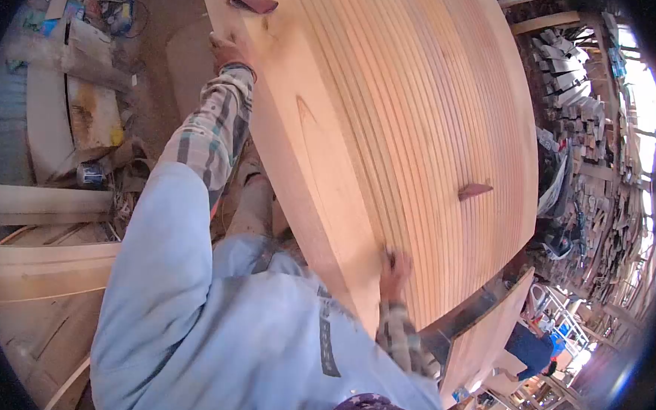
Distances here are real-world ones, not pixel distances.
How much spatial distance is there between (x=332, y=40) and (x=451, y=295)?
0.92 meters

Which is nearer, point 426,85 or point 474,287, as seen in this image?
point 426,85

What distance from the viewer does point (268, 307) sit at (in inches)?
8.79

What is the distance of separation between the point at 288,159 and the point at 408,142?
28.7 cm

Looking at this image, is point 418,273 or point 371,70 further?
point 418,273

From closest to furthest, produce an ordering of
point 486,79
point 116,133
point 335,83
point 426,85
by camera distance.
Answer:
1. point 335,83
2. point 426,85
3. point 486,79
4. point 116,133

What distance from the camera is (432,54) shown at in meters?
0.47

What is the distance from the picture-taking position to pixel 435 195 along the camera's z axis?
0.58m

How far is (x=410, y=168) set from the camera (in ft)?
1.76

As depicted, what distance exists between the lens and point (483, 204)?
65.5cm

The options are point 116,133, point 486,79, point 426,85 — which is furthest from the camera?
point 116,133

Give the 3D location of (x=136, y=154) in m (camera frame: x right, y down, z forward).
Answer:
(-0.969, -0.245, 0.843)

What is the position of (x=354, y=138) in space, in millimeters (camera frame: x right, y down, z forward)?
(58, -143, 480)

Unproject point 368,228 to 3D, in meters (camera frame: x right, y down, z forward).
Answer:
(0.097, 0.057, 0.547)

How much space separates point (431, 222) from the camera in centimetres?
60.4

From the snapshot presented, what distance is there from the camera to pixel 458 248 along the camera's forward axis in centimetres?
67.4

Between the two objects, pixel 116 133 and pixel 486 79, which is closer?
pixel 486 79

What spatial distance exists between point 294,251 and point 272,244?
0.06 m

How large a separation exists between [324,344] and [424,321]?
667 millimetres

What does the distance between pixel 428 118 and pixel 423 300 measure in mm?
585

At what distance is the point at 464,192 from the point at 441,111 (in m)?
0.24

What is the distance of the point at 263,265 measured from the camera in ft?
1.53

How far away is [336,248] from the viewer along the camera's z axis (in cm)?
54.1
